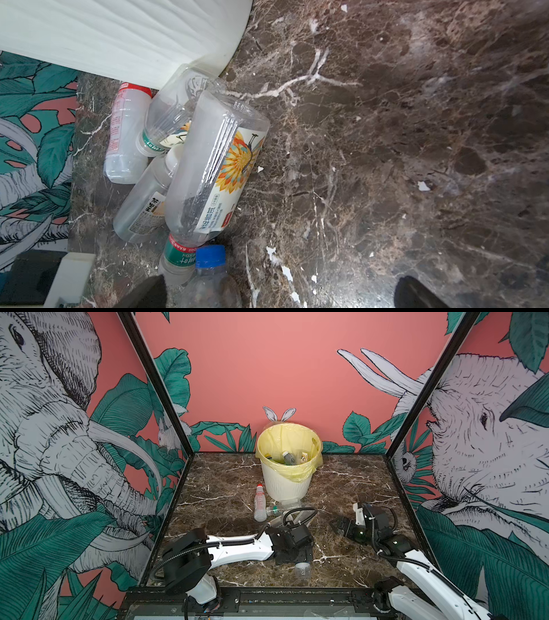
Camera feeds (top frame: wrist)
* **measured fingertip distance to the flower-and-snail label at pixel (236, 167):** 0.131 metres
